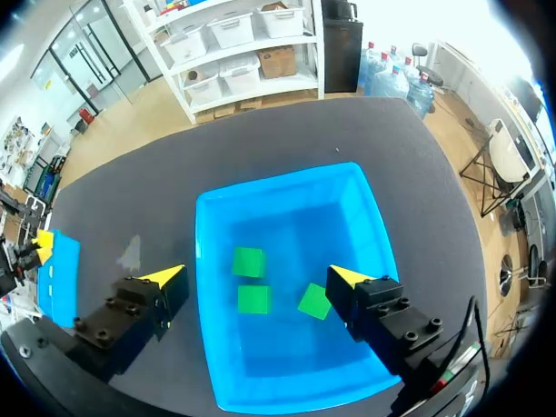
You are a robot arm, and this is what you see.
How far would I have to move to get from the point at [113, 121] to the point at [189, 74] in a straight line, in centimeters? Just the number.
220.9
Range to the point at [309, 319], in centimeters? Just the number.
18.5
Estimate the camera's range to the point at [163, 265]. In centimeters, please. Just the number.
23.3
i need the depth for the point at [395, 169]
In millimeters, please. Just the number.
247
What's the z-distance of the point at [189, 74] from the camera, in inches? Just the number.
39.3
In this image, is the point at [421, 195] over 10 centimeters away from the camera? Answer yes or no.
yes
